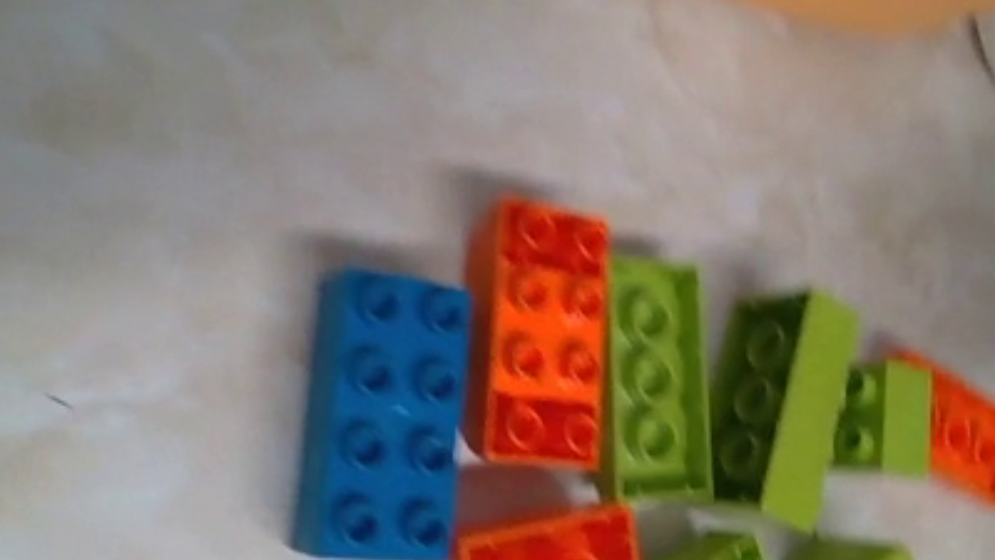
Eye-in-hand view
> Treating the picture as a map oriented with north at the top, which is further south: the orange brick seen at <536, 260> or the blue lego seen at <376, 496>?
the blue lego
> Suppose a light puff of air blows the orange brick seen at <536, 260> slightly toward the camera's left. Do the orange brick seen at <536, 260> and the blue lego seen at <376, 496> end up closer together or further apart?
closer together
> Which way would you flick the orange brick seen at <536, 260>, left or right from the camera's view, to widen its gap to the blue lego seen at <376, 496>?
right
